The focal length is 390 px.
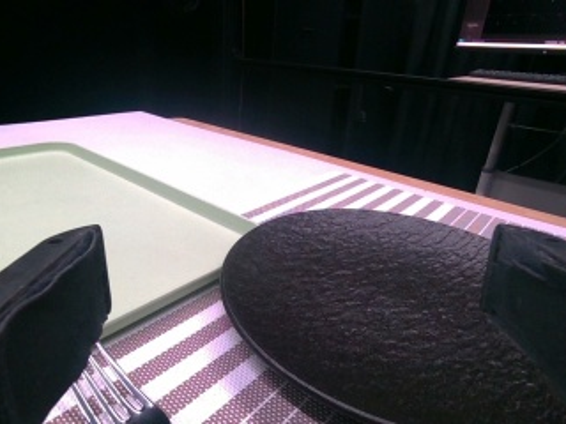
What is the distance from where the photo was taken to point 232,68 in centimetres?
141.4

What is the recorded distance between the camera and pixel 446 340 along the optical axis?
208 mm

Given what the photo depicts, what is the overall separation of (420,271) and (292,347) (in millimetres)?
128

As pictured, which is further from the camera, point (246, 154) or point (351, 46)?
point (351, 46)

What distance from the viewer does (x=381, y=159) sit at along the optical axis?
175.5 cm

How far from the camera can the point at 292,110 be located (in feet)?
5.404

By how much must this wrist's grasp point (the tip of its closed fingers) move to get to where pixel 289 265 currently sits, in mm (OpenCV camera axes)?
(2, 29, 145)

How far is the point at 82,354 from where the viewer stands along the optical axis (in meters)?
0.074

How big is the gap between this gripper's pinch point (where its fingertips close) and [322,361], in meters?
0.092

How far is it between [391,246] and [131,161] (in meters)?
0.347

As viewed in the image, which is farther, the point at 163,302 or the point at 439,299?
the point at 439,299

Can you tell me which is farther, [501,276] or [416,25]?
[416,25]

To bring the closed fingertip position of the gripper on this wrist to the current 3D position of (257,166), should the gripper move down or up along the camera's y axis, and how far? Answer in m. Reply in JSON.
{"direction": "up", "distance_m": 0.065}

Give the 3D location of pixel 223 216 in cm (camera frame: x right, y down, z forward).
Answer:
(-5.1, 0.4, 32.4)

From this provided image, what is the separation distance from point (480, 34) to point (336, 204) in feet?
5.057

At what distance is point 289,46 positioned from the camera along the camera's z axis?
155.9cm

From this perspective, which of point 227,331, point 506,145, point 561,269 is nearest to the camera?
point 561,269

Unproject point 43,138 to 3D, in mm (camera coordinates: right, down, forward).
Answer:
(-365, -112, 560)

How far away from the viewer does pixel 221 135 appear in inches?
25.59

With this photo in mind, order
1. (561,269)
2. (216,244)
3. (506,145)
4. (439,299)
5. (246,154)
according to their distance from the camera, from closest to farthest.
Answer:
(561,269)
(439,299)
(216,244)
(246,154)
(506,145)

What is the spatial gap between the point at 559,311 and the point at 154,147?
0.548 meters

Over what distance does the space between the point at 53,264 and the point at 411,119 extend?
1.761 metres

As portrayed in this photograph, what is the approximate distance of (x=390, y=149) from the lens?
1.735m

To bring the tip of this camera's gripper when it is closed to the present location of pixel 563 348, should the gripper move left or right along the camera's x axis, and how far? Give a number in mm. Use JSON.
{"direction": "right", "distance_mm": 47}

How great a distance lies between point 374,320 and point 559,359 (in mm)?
153

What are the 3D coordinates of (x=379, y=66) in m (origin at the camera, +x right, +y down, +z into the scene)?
(0.415, -0.634, 1.692)

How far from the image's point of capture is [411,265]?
0.276 meters
